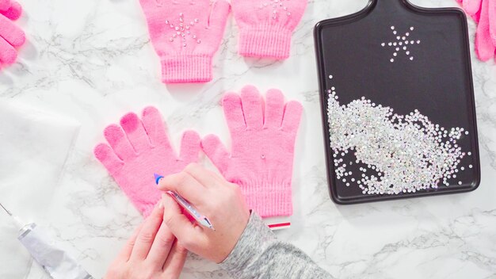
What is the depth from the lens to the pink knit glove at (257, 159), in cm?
99.2
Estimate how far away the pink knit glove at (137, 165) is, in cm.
97.5
